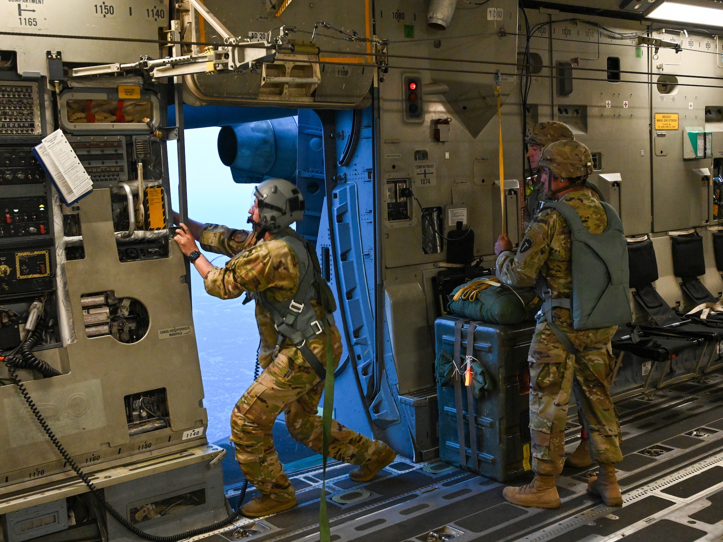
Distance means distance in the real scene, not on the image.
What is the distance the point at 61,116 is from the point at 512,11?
3.32m

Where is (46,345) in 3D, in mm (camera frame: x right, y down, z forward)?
(-1624, 382, 3870)

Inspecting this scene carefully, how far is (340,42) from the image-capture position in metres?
4.75

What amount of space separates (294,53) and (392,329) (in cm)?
215

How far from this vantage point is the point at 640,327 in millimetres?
6348

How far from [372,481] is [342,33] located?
2.88 m

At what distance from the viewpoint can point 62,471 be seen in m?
3.82

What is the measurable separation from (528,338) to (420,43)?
2.20 meters

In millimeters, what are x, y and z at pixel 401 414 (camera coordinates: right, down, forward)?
(283, 1014, 5299)

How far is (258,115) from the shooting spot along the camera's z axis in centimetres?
563

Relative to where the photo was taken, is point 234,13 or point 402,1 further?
point 402,1

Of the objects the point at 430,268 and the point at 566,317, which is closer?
the point at 566,317

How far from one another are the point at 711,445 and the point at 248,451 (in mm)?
3237

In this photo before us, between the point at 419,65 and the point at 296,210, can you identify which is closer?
the point at 296,210

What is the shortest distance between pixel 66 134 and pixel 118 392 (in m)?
1.38

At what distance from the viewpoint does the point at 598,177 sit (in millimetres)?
6776

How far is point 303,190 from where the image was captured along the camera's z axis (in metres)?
6.10

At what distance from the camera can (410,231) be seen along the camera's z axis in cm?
538

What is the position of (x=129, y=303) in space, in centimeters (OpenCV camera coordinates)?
(-127, 18, 412)

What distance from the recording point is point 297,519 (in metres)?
4.24

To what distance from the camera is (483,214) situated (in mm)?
5811
